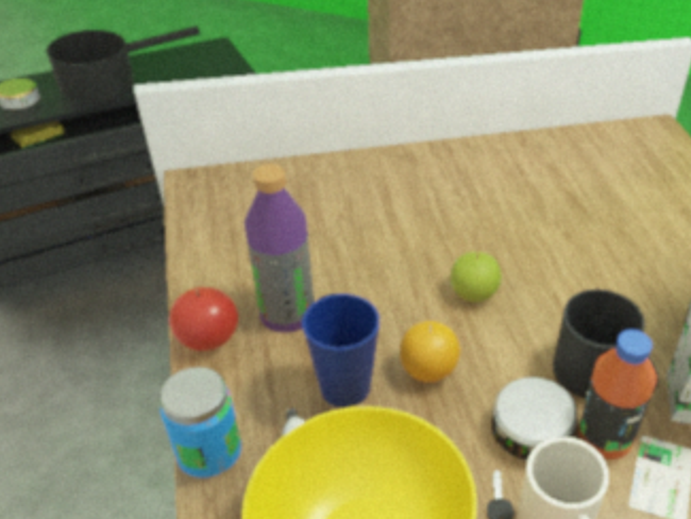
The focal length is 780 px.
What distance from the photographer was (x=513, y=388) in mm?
777

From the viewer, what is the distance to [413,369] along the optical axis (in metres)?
0.805

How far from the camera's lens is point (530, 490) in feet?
2.084

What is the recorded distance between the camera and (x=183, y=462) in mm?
749

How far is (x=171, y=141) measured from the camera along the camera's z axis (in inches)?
43.66

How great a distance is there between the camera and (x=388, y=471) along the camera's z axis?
736 millimetres

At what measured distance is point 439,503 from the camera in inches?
27.54

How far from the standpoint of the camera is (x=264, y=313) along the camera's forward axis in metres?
0.888

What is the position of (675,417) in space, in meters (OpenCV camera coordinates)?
(0.342, 0.166, 0.770)

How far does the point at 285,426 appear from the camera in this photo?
0.776m
